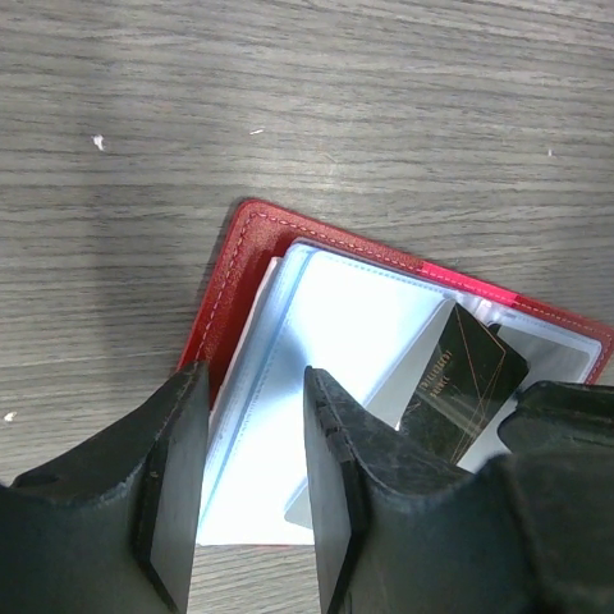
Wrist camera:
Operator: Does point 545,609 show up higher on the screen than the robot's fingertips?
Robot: no
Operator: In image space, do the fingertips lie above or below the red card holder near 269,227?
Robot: below
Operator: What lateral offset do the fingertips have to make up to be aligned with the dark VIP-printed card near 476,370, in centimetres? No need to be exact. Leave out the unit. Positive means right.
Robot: +7
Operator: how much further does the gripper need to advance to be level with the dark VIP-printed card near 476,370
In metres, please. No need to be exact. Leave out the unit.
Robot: 0.02
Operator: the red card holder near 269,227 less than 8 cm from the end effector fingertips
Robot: yes
